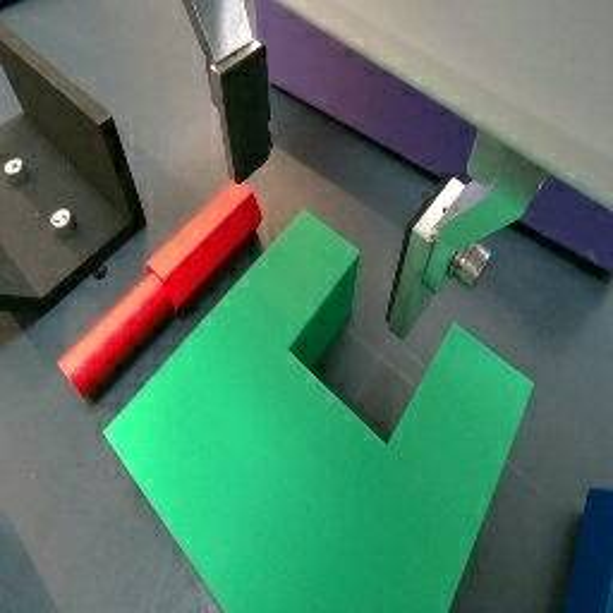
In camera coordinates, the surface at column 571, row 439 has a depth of 14.5 cm.
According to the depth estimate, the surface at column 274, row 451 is 11.3 cm from the camera.
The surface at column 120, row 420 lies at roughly 11.8 cm from the camera.
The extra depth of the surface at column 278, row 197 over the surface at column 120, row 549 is 8.1 cm.
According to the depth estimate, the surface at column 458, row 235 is 10.0 cm from the camera.
